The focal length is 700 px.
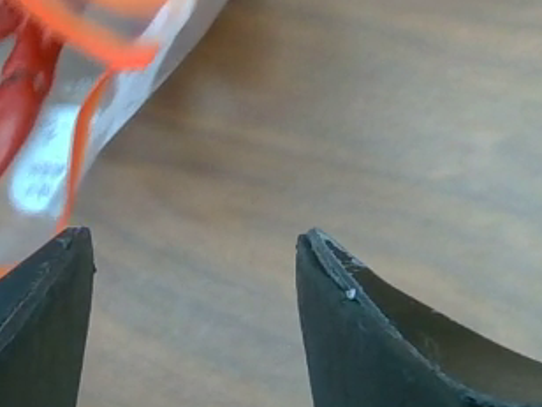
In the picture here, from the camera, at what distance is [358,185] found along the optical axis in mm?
411

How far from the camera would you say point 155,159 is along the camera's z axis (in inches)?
17.03

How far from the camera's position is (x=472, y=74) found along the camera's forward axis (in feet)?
1.316

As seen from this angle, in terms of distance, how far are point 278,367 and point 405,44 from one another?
20.2 cm

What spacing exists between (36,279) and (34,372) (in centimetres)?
1.9

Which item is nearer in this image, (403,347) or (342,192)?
(403,347)

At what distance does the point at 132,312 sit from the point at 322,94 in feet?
0.586

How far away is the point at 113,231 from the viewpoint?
43.6 cm

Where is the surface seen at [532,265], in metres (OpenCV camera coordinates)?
(0.141, 0.033, 0.394)

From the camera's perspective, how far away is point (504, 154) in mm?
397

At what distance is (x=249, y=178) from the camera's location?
422 millimetres

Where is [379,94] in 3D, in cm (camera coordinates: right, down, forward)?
(6.2, -6.4, 41.0)

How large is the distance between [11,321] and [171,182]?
344mm

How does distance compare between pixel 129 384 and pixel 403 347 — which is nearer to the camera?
pixel 403 347

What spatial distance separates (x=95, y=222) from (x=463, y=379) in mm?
386

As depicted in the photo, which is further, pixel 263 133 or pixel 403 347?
pixel 263 133

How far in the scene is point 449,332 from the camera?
0.311 feet

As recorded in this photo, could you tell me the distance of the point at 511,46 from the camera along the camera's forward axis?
39.8cm

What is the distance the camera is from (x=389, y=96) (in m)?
0.409

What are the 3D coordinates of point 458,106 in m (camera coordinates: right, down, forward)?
(0.105, -0.055, 0.402)

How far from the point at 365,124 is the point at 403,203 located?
51 millimetres
